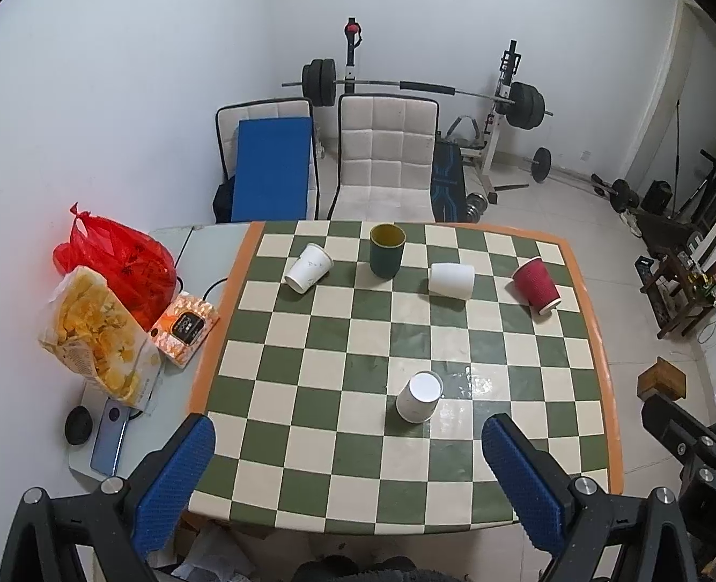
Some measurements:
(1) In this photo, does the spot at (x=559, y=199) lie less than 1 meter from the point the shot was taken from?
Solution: no
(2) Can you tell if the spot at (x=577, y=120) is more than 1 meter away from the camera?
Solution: yes
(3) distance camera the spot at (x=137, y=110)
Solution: 0.65 meters
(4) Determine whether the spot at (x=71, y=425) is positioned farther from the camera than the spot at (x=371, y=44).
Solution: no
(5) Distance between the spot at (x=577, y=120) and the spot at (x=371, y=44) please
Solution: 1.79 meters
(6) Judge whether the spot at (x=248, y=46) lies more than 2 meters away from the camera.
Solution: no
